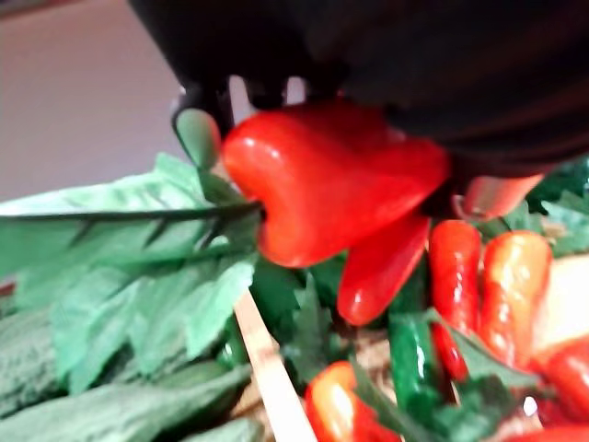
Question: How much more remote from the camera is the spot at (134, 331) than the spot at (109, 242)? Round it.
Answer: roughly 7 cm

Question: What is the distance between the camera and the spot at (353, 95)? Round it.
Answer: roughly 7 cm

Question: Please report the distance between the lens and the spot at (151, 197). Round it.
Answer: roughly 16 cm

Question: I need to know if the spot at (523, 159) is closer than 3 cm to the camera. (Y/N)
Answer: N

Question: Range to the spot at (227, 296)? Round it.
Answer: roughly 11 cm

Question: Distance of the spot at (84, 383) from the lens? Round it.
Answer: roughly 13 cm

